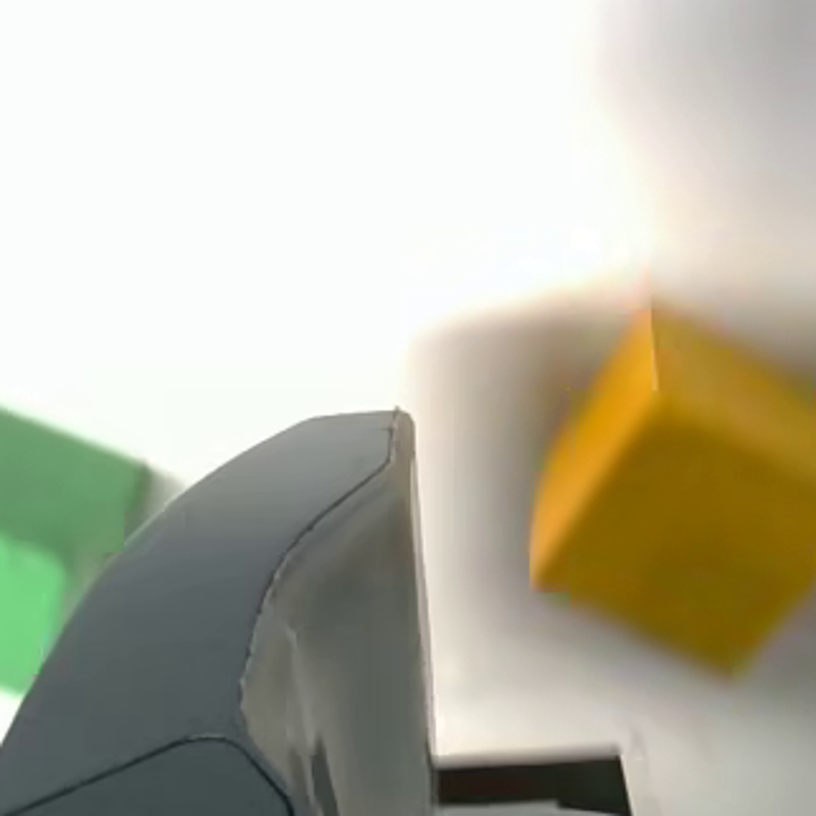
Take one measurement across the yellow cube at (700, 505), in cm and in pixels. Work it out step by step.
True size ≈ 5.5 cm
Endpoints: (633, 633), (775, 364)
Apparent size = sqrt((775 - 633)^2 + (633 - 364)^2) = 304 px
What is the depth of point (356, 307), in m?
0.189
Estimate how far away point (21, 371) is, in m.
0.210
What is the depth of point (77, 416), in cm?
21.4
